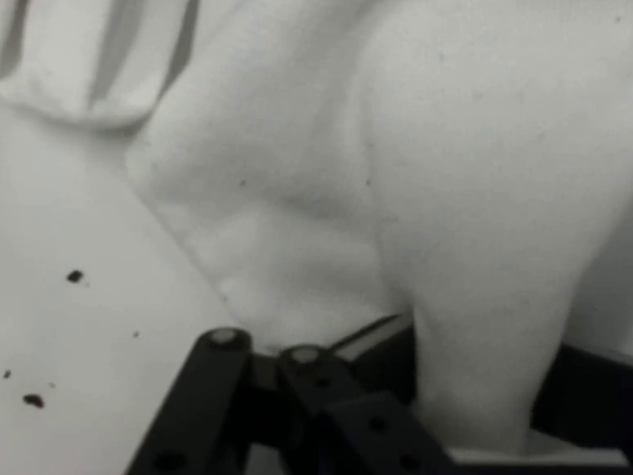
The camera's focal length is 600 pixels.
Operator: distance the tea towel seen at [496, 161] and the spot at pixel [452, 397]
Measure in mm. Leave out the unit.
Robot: 63
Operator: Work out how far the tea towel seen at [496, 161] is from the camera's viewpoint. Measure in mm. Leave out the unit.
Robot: 141
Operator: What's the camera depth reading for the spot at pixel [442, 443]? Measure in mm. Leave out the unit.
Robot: 91
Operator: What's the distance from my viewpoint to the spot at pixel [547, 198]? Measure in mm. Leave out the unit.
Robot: 140
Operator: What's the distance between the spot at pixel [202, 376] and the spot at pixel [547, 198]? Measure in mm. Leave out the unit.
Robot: 88
